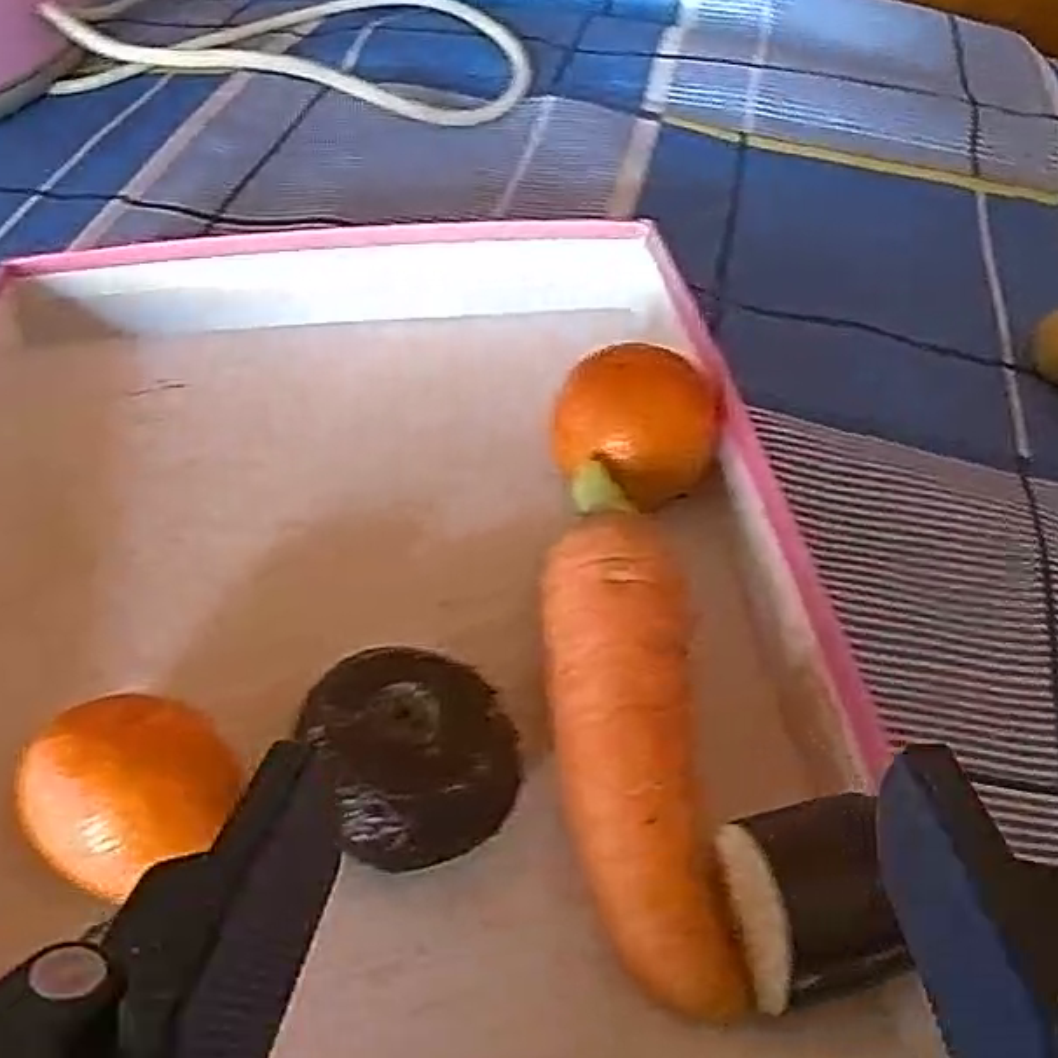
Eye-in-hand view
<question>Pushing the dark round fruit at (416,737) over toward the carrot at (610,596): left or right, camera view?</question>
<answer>Right.</answer>
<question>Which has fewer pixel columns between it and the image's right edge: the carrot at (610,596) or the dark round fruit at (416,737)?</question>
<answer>The carrot.</answer>
